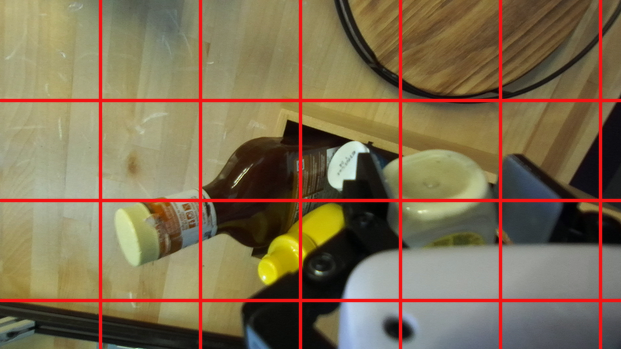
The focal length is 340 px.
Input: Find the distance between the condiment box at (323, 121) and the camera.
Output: 10.5 inches
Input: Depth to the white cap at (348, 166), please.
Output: 10.2 inches
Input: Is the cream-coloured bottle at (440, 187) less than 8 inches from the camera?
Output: Yes
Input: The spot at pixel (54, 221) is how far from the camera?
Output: 14.0 inches
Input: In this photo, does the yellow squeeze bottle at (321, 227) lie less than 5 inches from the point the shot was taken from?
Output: No
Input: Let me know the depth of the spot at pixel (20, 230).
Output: 14.0 inches
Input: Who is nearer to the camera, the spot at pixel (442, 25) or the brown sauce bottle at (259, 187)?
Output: The brown sauce bottle at (259, 187)
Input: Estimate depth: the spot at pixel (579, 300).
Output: 2.8 inches
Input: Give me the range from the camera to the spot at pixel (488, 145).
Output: 14.2 inches
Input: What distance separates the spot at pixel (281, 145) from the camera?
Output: 10.0 inches
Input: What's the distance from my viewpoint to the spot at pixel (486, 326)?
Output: 2.7 inches
